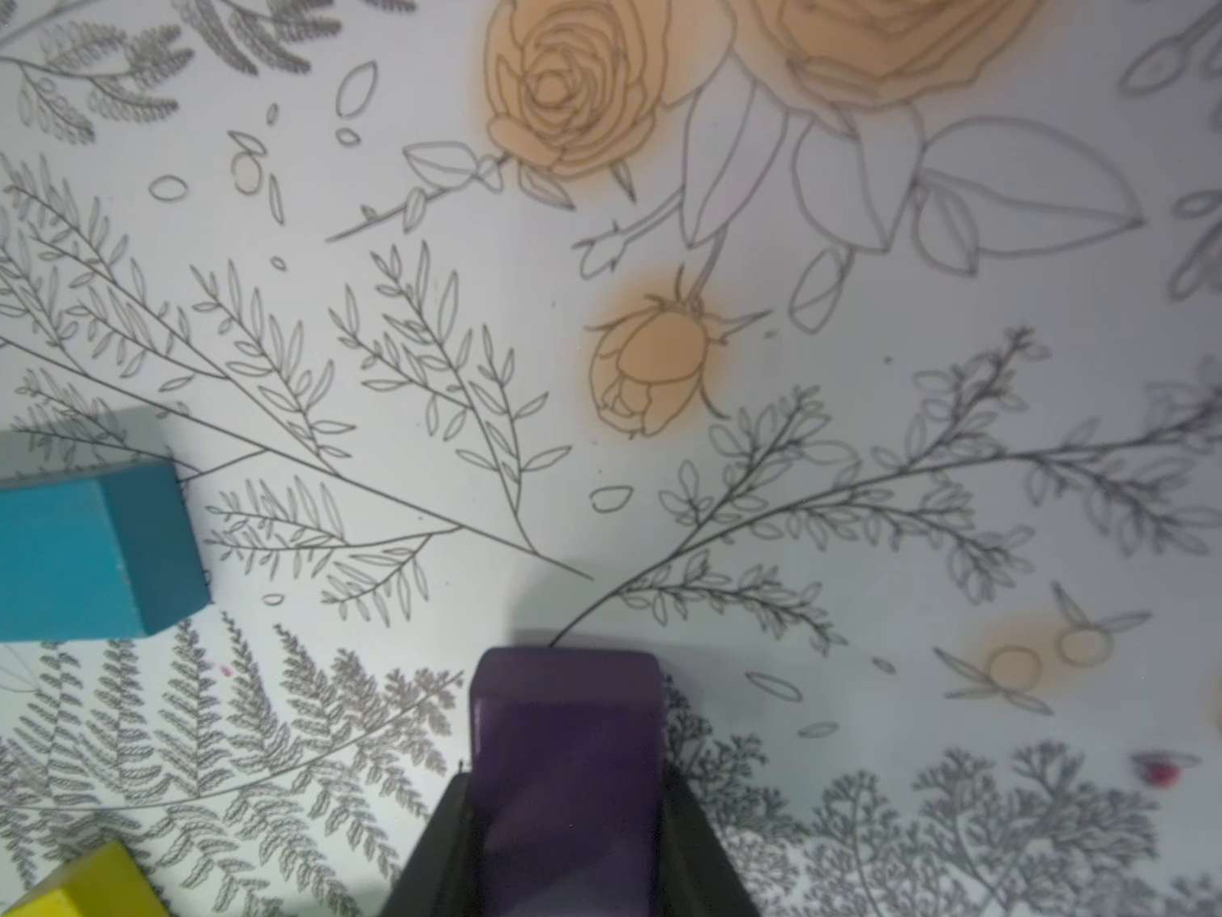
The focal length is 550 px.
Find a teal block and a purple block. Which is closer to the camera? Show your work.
Teal block: pixel (50, 559), depth: about 10.0 cm
Purple block: pixel (563, 707), depth: about 7.8 cm
Comparison: 7.8 < 10.0
Closer to the camera: purple block
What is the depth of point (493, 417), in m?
0.090
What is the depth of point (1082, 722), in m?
0.078
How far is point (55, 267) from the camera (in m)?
0.104
